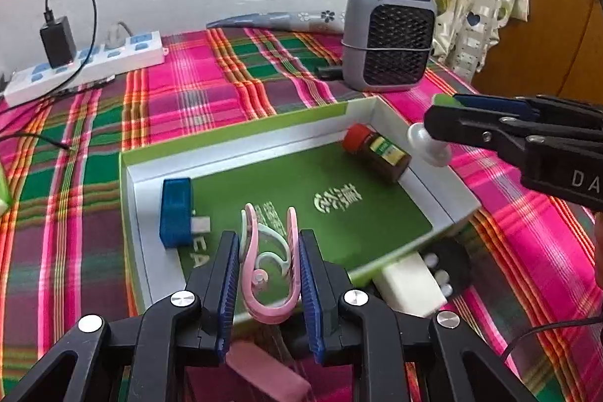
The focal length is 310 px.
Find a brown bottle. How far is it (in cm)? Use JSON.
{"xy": [376, 156], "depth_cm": 23.4}
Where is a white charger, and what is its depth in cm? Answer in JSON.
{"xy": [412, 282], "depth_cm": 15.4}
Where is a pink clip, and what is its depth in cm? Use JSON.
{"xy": [260, 276], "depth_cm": 10.5}
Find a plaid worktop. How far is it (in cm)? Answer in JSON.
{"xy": [67, 181], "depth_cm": 23.5}
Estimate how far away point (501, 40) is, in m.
0.757
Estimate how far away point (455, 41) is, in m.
0.796
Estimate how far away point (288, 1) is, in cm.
63.0
